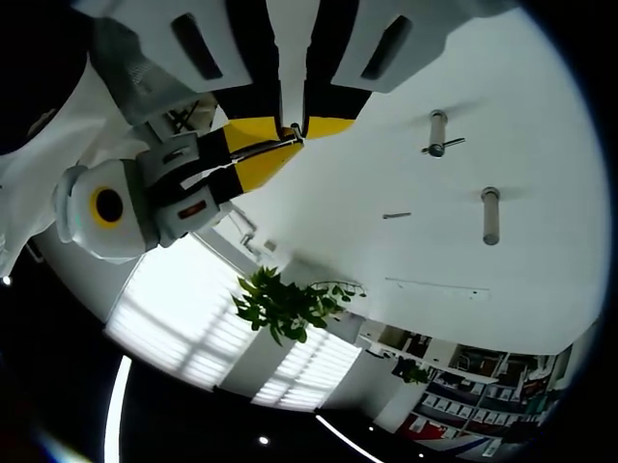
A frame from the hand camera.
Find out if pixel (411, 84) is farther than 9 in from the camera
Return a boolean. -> False
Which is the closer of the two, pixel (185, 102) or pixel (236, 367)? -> pixel (185, 102)
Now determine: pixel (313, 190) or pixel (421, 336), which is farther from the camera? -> pixel (421, 336)
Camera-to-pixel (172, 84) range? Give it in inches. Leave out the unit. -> 7.8
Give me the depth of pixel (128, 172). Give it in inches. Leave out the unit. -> 4.4
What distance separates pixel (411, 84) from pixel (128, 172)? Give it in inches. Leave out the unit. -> 9.8
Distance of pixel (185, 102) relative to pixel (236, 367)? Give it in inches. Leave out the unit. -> 115.8
